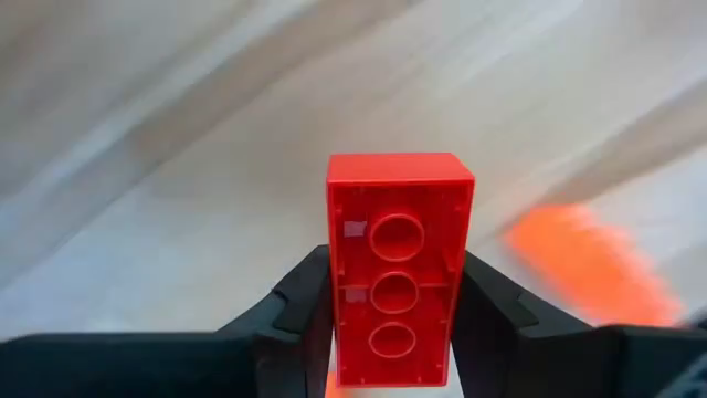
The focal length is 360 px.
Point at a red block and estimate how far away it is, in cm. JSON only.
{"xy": [399, 194], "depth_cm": 8.0}
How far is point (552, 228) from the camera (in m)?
0.155
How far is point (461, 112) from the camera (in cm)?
12.5
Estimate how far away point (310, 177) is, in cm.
12.5
